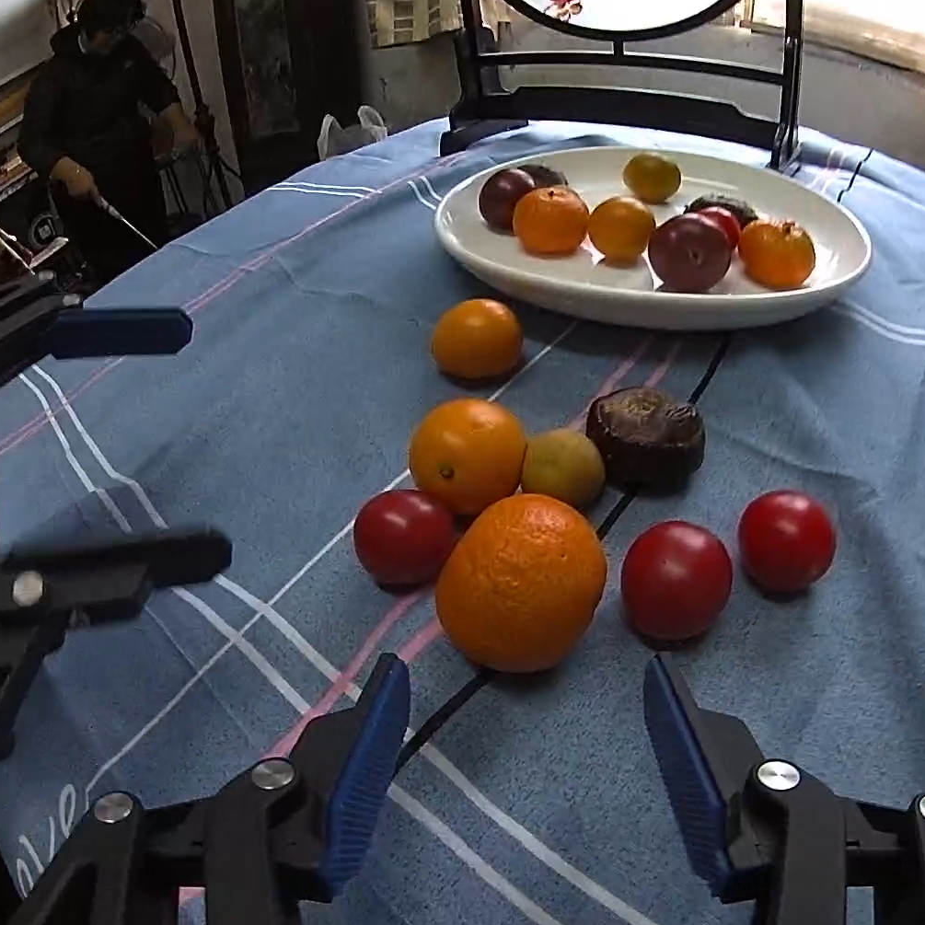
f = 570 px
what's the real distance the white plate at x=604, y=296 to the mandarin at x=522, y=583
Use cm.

14.0cm

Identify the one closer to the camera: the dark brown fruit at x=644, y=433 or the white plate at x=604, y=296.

The dark brown fruit

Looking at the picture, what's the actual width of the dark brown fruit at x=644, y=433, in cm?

3.8cm

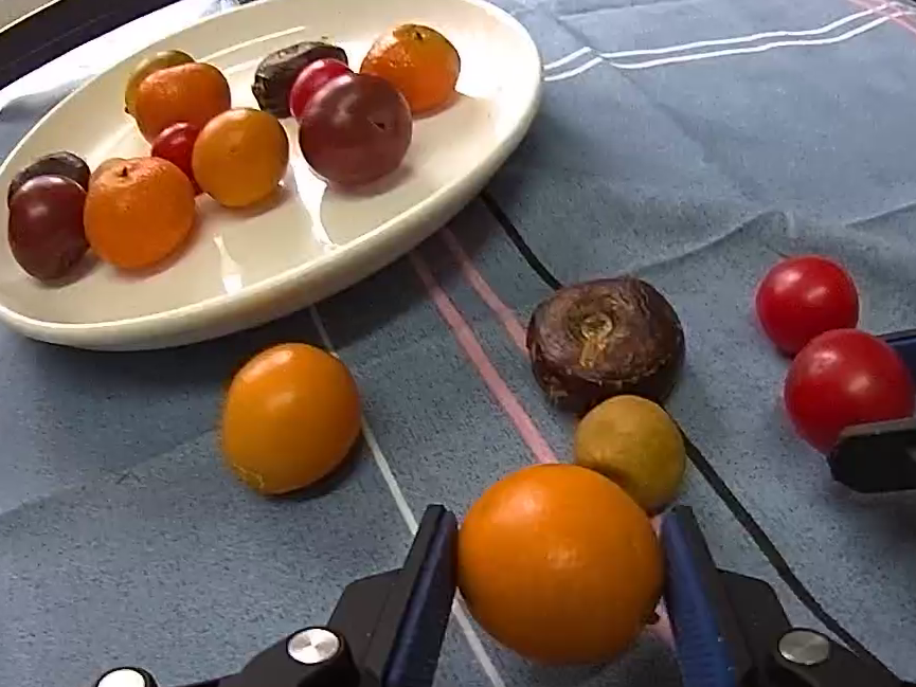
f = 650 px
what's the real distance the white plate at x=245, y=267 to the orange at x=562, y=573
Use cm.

16.1cm

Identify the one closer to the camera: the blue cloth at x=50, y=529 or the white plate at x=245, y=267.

The blue cloth

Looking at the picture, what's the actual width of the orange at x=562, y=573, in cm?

3.5cm

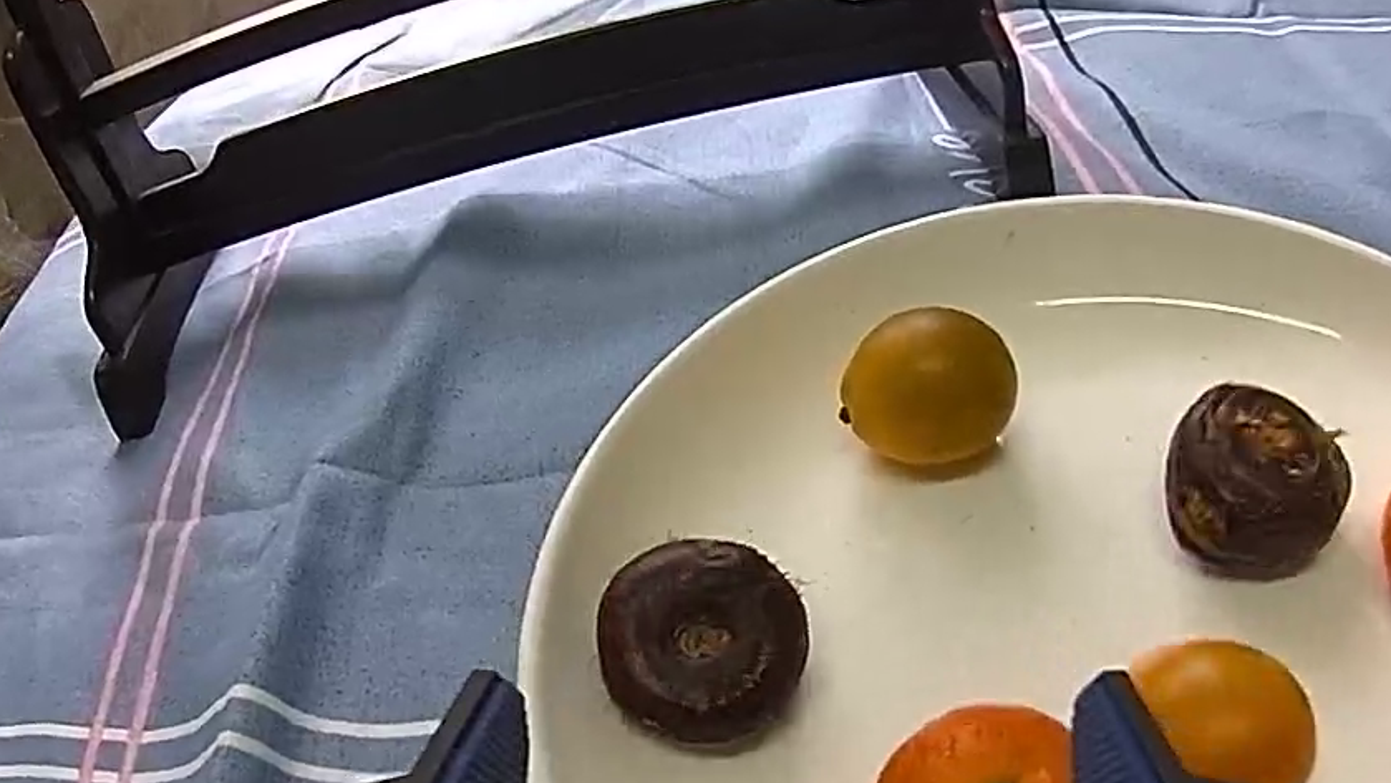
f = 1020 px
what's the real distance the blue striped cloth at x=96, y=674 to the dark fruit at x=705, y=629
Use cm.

18.8cm

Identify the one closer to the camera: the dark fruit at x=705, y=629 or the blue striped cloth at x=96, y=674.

The dark fruit

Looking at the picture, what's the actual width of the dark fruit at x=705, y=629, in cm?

4.2cm

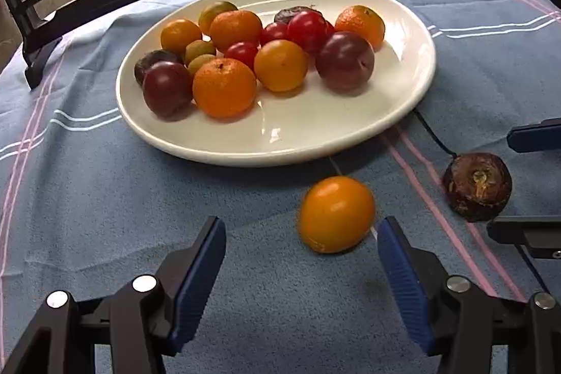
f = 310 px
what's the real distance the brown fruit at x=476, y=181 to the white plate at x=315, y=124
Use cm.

10.7cm

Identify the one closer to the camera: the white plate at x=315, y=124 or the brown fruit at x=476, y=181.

The brown fruit

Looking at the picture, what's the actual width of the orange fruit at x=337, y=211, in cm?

3.4cm

